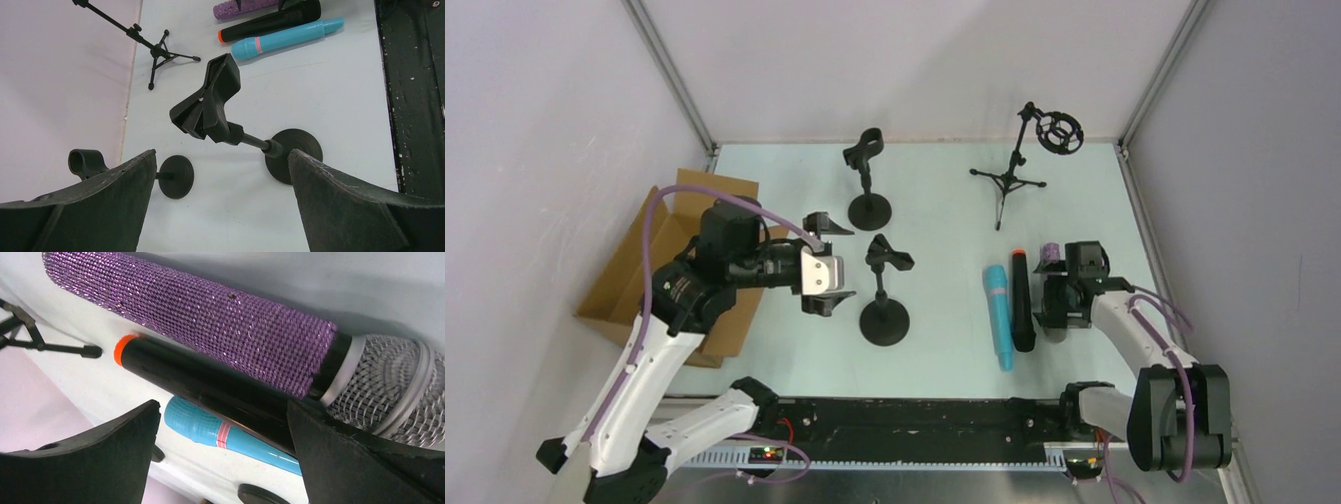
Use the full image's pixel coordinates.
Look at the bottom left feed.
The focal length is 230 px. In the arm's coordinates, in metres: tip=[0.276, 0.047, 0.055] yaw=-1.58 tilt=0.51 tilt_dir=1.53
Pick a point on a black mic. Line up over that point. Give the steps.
Black mic: pixel (210, 386)
Where the gripper would land: (240, 380)
Error right in the image ≈ -0.019 m
Error up in the image ≈ -0.007 m
Image right, in the arm's axes = (cos(yaw), sin(yaw)) = (cos(-1.58), sin(-1.58)) = (-0.009, -1.000)
Image up, in the arm's axes = (-sin(yaw), cos(yaw)) = (1.000, -0.009)
Move = error right × image right + error up × image up = -0.019 × (-0.009, -1.000) + (-0.007) × (1.000, -0.009) = (-0.007, 0.019) m
Target = tip + move = (0.276, 0.047) + (-0.007, 0.019) = (0.269, 0.066) m
Distance to move = √((-0.007)² + 0.019²) = 0.02025 m
Lined up already (within 0.02 m)? 0.02025 ≥ 0.02, so no
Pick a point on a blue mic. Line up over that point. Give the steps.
Blue mic: pixel (220, 430)
Where the gripper would land: (240, 380)
Error right in the image ≈ -0.009 m
Error up in the image ≈ -0.061 m
Image right, in the arm's axes = (cos(yaw), sin(yaw)) = (cos(-1.58), sin(-1.58)) = (-0.009, -1.000)
Image up, in the arm's axes = (-sin(yaw), cos(yaw)) = (1.000, -0.009)
Move = error right × image right + error up × image up = -0.009 × (-0.009, -1.000) + (-0.061) × (1.000, -0.009) = (-0.061, 0.010) m
Target = tip + move = (0.276, 0.047) + (-0.061, 0.010) = (0.215, 0.057) m
Distance to move = √((-0.061)² + 0.010²) = 0.062 m
Lined up already (within 0.02 m)? 0.062 ≥ 0.02, so no
